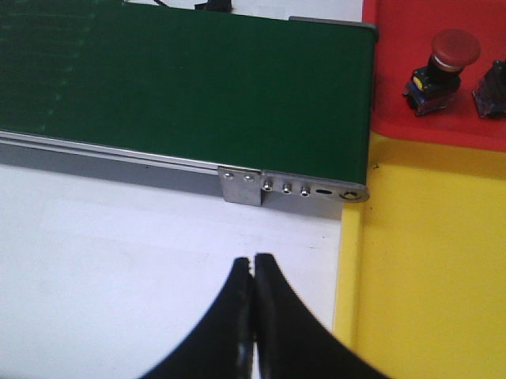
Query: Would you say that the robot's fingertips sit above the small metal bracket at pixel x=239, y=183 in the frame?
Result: no
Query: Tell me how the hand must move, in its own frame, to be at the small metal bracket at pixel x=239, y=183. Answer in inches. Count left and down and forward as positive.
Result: (0.5, 1.5, 7.4)
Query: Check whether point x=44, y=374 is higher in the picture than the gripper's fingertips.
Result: no
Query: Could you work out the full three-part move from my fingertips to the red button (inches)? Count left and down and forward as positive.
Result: (-6.2, -2.4, 9.2)
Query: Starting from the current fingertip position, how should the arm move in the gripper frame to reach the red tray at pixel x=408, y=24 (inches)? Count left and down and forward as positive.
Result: (-6.5, -3.2, 14.3)
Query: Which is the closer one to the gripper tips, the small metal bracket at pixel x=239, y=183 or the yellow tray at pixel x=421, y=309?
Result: small metal bracket
